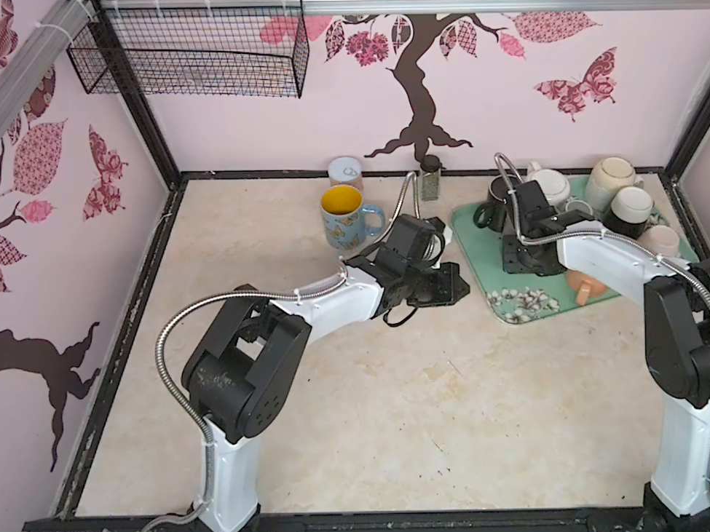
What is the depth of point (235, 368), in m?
0.521
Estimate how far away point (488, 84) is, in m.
1.123
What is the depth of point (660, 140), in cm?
124.7
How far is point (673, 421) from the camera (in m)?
0.600
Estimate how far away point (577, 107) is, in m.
1.178
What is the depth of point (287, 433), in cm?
87.2
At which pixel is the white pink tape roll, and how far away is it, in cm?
(344, 170), 115.9 cm
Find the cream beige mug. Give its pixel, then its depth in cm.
(609, 174), 110.6 cm
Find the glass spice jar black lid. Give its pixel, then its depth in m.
(430, 165), 1.129 m
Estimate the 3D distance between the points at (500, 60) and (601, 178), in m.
0.325
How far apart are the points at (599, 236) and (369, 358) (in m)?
0.474
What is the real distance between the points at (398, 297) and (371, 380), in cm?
24.6
